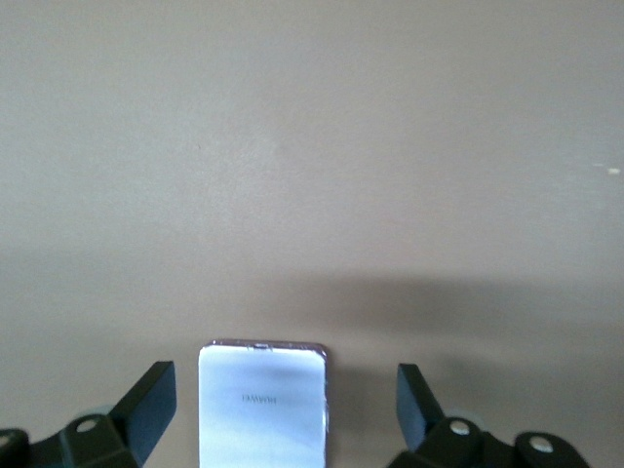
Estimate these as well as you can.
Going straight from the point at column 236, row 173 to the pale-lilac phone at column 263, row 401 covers 136 millimeters.
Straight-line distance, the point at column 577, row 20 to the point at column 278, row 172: 192 millimeters.
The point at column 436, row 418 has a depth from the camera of 113 millimeters.
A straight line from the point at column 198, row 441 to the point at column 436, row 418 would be 184 millimeters long.
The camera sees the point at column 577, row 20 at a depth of 214 millimeters.
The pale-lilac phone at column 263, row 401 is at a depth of 219 millimeters.
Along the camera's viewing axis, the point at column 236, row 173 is 230 millimeters out.
